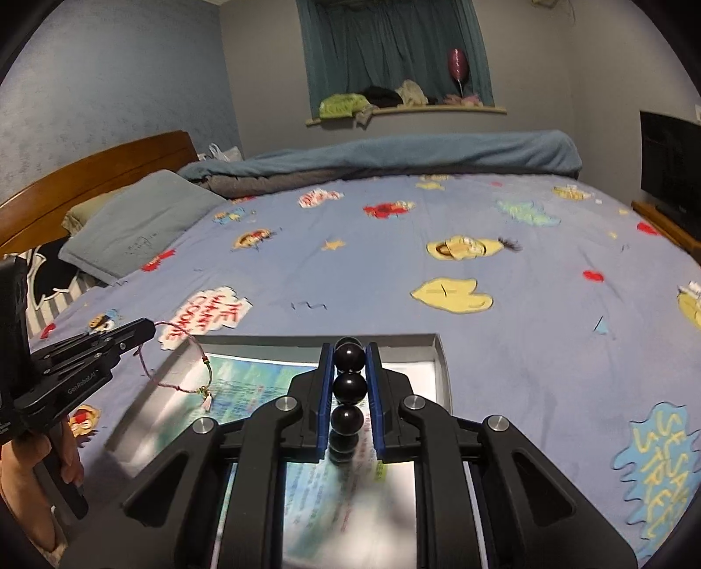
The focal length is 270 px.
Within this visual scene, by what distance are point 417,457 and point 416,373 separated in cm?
17.4

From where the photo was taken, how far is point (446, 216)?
544 millimetres

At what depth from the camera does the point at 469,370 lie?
214 millimetres

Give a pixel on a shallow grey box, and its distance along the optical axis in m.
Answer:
[440,363], 0.198 m

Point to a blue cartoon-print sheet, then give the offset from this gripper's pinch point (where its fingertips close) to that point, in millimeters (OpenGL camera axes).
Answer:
(504, 307), offset (179, 13, -141)

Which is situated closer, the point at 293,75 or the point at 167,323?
the point at 167,323

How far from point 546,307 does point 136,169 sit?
1.712 m

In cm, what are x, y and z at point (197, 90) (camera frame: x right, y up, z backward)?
(-114.5, 150.8, -141.4)

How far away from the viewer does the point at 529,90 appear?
1.316 metres

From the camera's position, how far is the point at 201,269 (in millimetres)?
548

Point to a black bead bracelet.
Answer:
[348, 388]

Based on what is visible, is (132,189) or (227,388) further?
(132,189)

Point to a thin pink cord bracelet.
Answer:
(175, 372)

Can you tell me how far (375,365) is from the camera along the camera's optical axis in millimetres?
100

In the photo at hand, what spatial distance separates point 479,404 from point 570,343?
12.6 cm

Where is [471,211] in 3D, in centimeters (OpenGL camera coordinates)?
(28.1, 17.0, -54.6)

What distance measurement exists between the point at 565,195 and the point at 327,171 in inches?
34.05

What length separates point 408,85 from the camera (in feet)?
6.226

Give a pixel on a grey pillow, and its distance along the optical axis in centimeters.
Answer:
(140,223), 73.8 centimeters

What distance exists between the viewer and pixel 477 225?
476 mm

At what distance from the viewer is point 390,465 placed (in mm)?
160

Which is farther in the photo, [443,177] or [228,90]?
[228,90]
